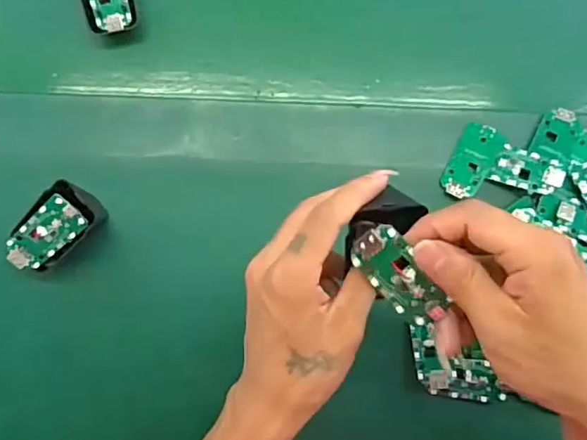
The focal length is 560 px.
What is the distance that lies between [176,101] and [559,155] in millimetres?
312

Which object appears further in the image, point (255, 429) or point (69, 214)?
point (69, 214)

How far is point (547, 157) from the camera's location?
1.478 ft

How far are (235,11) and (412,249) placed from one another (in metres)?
0.519

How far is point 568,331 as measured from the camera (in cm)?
26.1

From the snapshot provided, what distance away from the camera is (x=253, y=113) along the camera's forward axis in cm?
45.9

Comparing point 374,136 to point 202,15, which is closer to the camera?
point 374,136

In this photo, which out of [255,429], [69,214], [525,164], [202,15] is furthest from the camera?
[202,15]

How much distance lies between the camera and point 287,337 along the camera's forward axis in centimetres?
29.3

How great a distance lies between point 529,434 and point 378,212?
0.242 metres

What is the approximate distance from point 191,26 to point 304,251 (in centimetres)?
50.5

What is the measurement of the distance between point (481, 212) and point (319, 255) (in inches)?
3.27

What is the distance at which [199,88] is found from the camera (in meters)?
0.468

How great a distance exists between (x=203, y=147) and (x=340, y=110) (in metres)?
0.117

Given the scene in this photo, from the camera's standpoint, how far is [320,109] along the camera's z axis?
1.516 ft

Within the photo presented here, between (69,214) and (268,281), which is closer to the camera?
(268,281)

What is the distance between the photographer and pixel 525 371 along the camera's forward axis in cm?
27.7

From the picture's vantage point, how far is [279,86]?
18.57 inches

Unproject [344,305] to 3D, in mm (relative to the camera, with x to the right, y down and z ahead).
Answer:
(28, 47, 307)

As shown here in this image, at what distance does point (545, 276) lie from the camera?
0.863 ft

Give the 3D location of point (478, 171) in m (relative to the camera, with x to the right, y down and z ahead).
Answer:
(0.149, -0.039, 0.454)

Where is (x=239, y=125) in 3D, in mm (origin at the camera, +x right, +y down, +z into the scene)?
(-45, -78, 454)

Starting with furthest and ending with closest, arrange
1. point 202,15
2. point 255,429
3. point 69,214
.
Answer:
point 202,15 → point 69,214 → point 255,429
